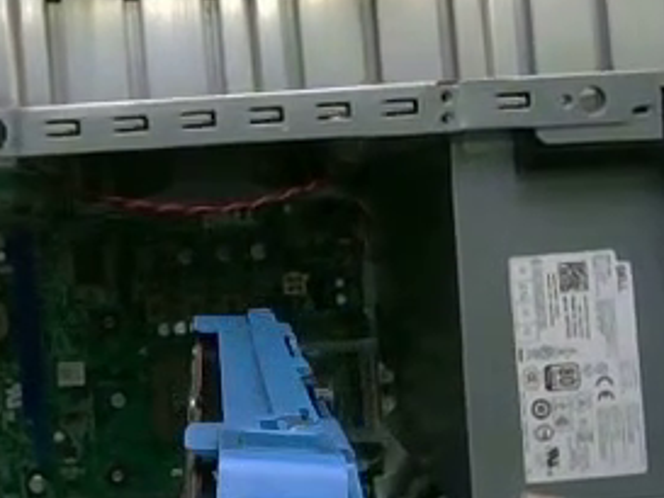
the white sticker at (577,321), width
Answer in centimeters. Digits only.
4.2

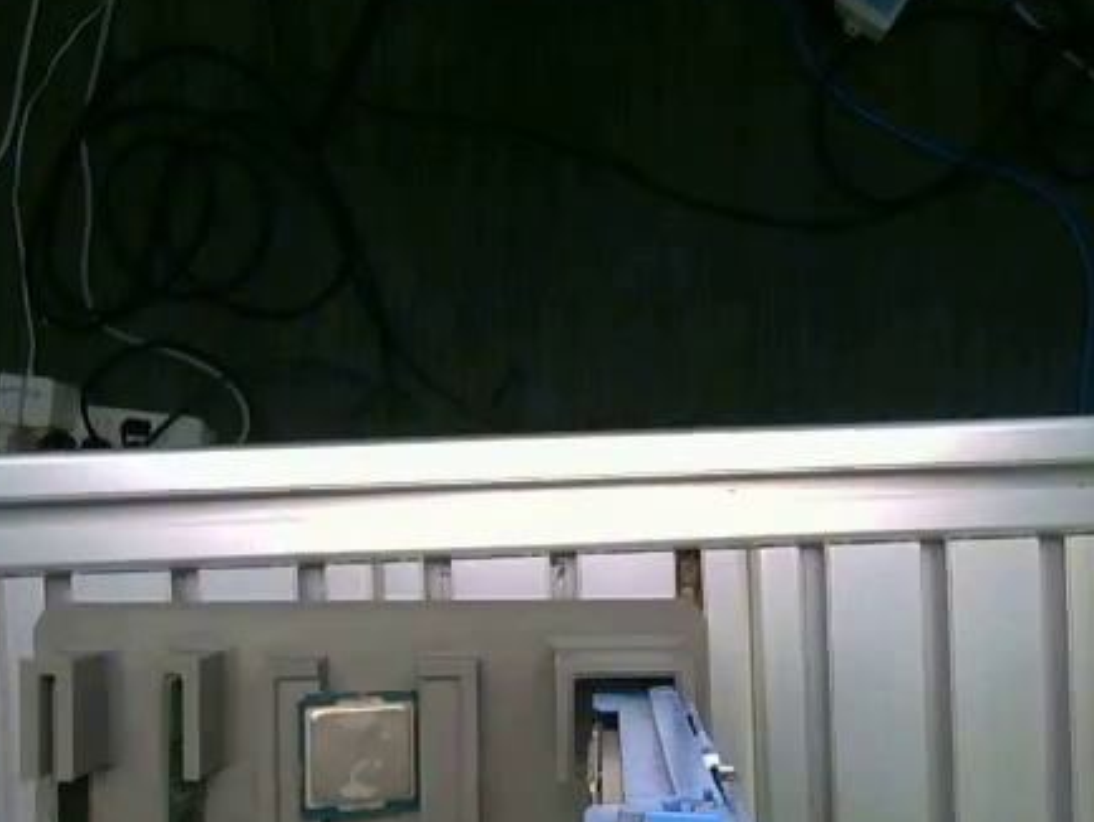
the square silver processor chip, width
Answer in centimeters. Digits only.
3.3

